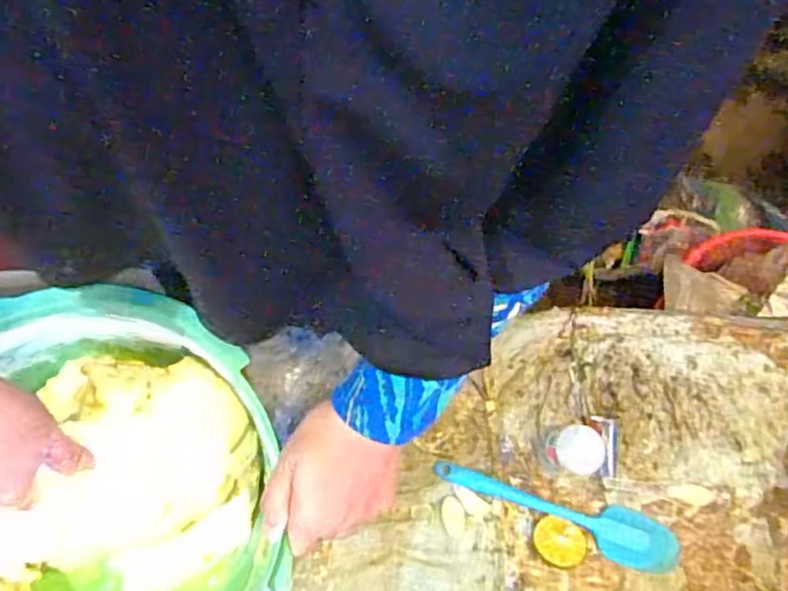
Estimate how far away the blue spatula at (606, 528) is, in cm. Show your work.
Edges: (437, 462), (677, 565)
Actual span ≈ 21.0 cm
Span in the image = √((677 − 437)² + (565 − 462)²) = 261 px
Focal length ≈ 640 px
Distance = focal length × actual span ÷ span in the image = 640 × 21.0 ÷ 261 = 51.5 cm
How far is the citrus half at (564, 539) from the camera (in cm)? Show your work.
Edges: (531, 544), (590, 544)
Actual span ≈ 4.6 cm
Span in the image = 590 − 531 = 59 px
Distance = focal length × actual span ÷ span in the image = 640 × 4.6 ÷ 59 = 49.9 cm
